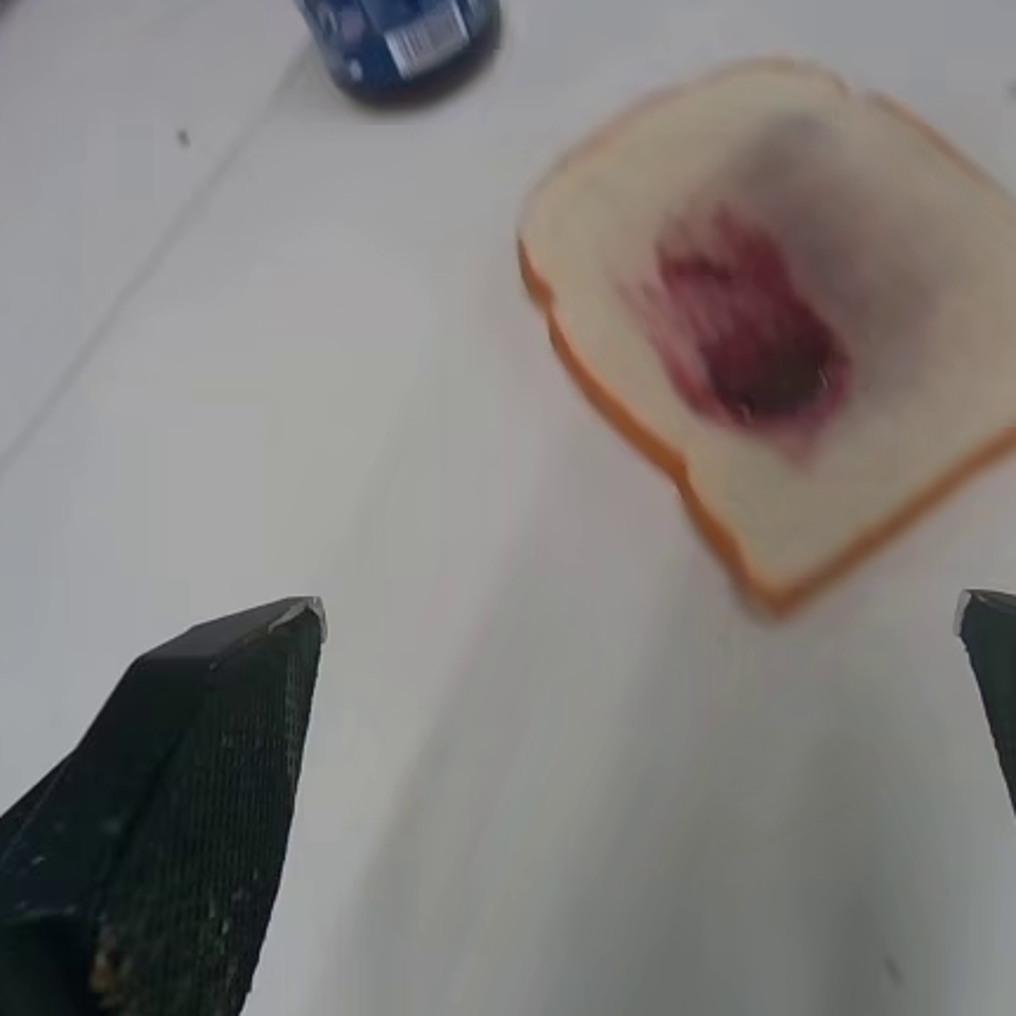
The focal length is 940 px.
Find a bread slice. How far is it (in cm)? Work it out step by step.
Location: (786, 286)
Opposite edges: (614, 422), (988, 179)
Span in the image = √((988 − 614)² + (422 − 179)²) = 446 px
Real span ≈ 10.1 cm
Distance = focal length × real span / span in the image = 940 × 10.1 / 446 = 21.3 cm
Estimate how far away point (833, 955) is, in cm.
15.7
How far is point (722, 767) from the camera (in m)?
0.18
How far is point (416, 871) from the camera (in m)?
0.18
